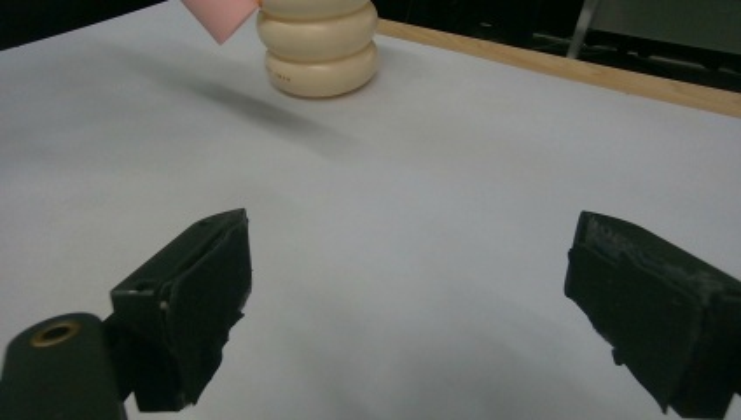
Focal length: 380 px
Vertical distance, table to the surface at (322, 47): 5 centimeters
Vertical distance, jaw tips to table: 8 centimeters
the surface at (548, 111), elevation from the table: 0 centimeters
